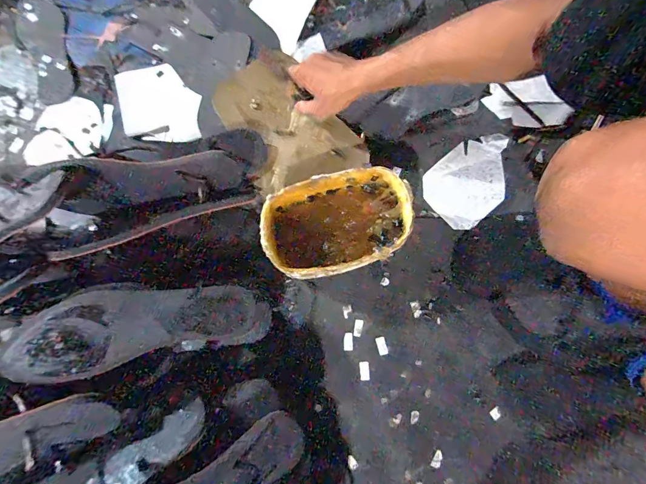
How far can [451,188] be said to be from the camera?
54.0 centimetres

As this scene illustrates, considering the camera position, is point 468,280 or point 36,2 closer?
point 468,280

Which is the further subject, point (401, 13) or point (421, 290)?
point (401, 13)

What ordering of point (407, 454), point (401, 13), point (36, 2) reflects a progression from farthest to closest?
1. point (36, 2)
2. point (401, 13)
3. point (407, 454)

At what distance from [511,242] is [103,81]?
74.7 centimetres

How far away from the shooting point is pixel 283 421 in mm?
475

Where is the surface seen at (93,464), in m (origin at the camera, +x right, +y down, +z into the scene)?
(-0.236, 0.229, 0.380)

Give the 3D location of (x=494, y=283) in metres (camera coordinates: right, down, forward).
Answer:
(0.253, 0.060, 0.501)

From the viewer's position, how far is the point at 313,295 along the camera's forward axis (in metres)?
0.521

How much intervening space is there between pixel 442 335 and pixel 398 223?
176 millimetres

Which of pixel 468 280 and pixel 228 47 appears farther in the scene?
pixel 228 47

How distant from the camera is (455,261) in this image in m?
0.520

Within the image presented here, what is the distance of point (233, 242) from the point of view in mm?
524

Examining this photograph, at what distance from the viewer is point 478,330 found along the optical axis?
0.493 meters

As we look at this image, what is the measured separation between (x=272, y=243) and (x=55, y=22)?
62.1cm

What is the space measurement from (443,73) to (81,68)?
0.639m

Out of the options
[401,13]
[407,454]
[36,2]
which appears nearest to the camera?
[407,454]

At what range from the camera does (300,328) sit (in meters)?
0.509

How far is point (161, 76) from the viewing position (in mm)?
618

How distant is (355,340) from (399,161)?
285 millimetres

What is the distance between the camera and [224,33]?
626 millimetres

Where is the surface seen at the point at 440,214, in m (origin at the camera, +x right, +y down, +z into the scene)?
(0.184, -0.043, 0.532)

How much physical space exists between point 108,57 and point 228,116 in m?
0.277
